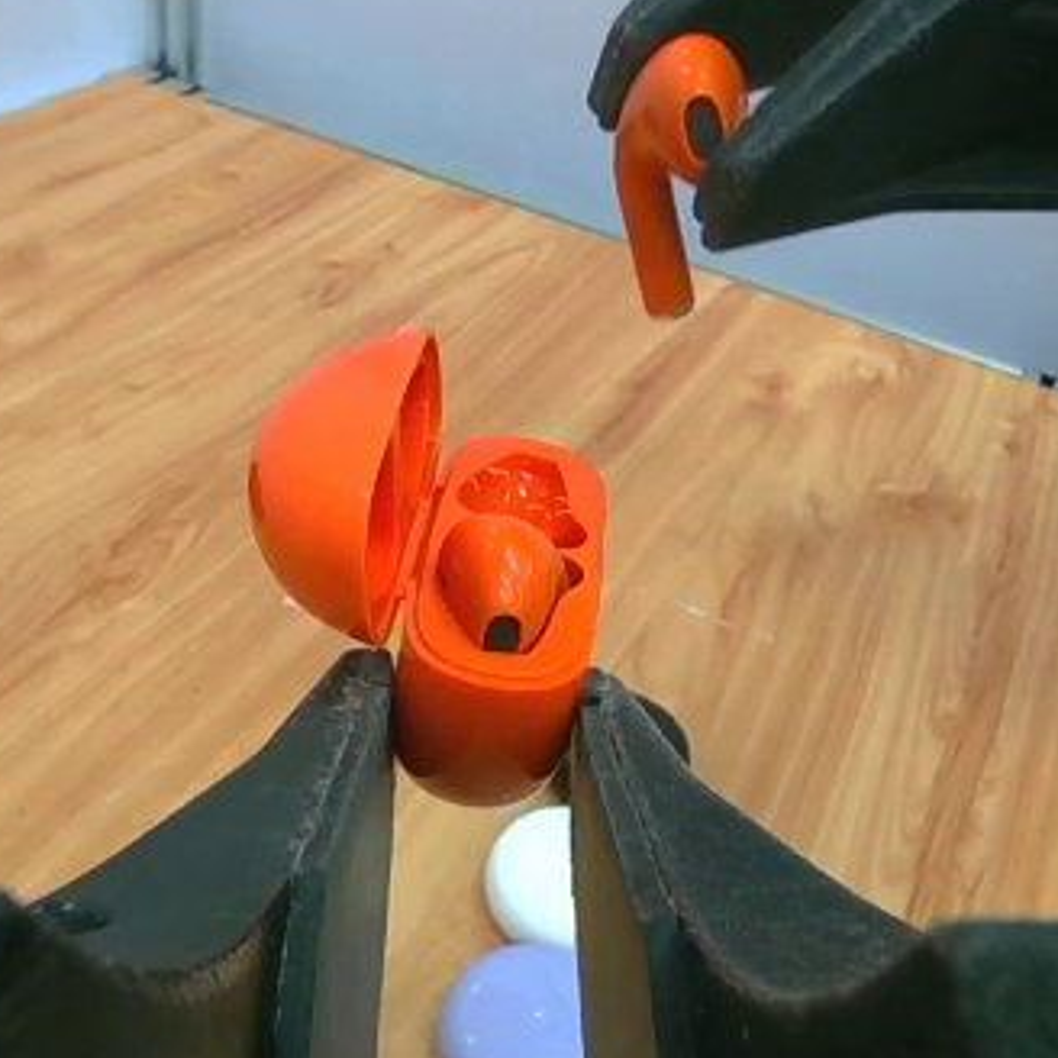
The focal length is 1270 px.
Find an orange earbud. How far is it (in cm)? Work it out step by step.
Position in the image: (685, 101)
Opposite edges: (638, 272), (703, 36)
Apparent span = sqrt((703 - 638)^2 + (272 - 36)^2) = 245 px
True span ≈ 2.6 cm
Distance from the camera = focal length * true span / apparent span = 1270 * 2.6 / 245 = 13.5 cm
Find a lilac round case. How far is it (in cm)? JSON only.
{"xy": [514, 1008], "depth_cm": 32.4}
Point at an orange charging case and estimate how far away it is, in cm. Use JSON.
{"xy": [479, 546], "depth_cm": 13.0}
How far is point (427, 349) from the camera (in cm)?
14.5
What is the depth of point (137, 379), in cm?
56.7
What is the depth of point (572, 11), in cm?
79.2
